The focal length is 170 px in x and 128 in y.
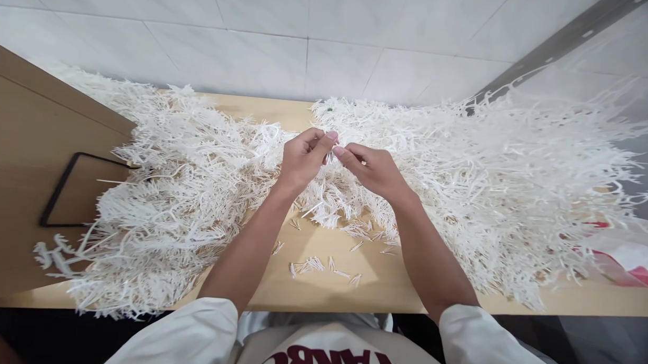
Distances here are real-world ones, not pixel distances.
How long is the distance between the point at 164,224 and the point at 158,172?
169 millimetres

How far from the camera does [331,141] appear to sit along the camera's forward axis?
0.231m

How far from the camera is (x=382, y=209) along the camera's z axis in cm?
34.6

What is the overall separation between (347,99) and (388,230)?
1.454ft

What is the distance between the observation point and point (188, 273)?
0.268m

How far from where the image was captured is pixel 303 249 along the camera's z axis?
31.2cm

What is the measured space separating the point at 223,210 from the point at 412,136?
1.402 ft

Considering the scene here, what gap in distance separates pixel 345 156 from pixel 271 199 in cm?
12.8

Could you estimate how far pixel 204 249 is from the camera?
28.8cm

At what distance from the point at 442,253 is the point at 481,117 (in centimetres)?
31.4

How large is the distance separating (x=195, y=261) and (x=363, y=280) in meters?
0.306

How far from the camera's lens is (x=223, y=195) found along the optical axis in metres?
0.316

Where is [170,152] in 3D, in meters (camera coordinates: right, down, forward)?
(-0.297, -0.076, 0.307)

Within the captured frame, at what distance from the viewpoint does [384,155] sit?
219 mm

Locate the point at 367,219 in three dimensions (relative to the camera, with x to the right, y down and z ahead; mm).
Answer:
(89, 101, 349)

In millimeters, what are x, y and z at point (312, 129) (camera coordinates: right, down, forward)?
(-16, -94, 227)

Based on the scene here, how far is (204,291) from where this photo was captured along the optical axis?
0.660 ft

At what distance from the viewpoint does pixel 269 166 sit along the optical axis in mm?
320
